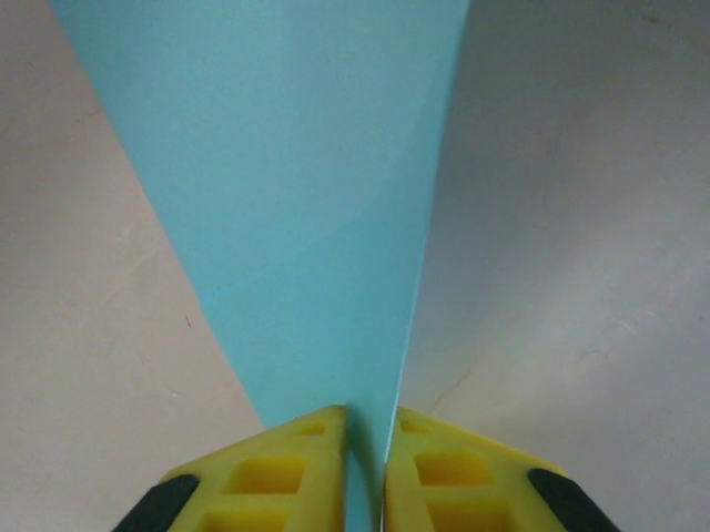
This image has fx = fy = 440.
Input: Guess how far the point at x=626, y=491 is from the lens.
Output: 0.096 metres.
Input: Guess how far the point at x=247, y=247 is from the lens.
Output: 0.103 metres.
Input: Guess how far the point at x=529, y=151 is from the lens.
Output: 0.090 metres.
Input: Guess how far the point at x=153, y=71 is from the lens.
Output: 0.101 metres.
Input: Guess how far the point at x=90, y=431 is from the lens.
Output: 0.121 metres.
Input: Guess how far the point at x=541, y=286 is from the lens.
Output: 0.093 metres.
